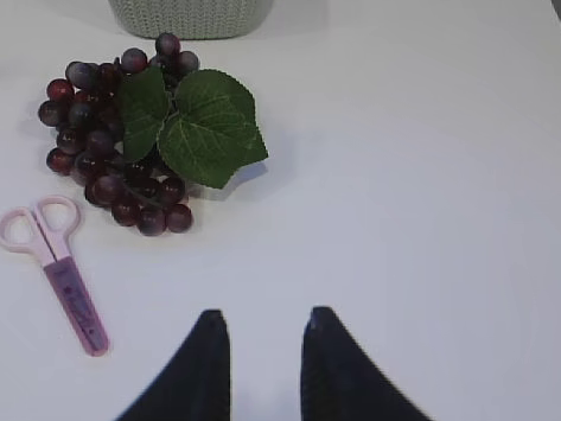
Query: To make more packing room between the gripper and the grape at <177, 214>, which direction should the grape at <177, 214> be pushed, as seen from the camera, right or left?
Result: left
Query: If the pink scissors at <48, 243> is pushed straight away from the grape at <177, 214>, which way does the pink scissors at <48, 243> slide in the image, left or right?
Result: left
